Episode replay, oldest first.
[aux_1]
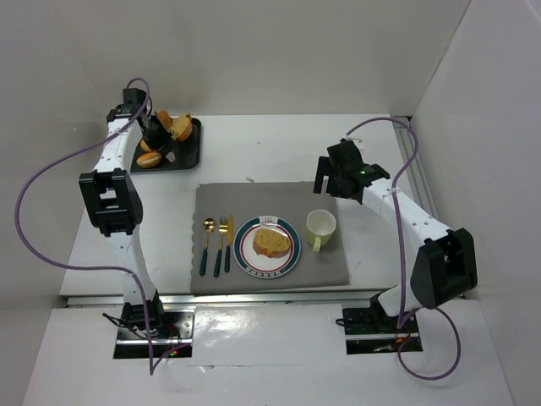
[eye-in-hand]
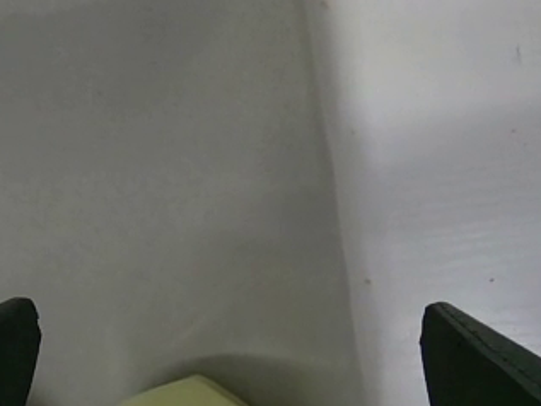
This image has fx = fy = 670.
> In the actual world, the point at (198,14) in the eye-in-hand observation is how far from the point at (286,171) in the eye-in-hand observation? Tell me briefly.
Around 0.066 metres.
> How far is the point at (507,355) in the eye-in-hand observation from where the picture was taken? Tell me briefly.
Looks like 0.107 metres.
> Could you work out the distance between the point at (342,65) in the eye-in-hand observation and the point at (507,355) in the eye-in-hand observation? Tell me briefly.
Somewhere around 0.171 metres.
